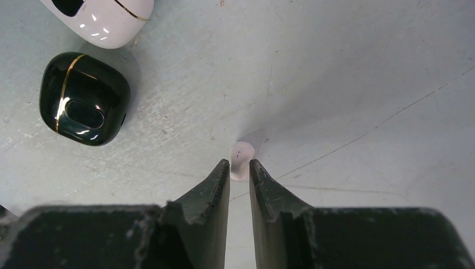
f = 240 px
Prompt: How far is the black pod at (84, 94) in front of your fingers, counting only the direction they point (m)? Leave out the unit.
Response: 0.017

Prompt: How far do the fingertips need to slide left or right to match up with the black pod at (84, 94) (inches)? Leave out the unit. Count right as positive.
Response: -3.2

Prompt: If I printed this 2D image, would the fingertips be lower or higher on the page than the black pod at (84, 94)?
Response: lower

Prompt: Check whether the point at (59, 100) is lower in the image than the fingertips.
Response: no

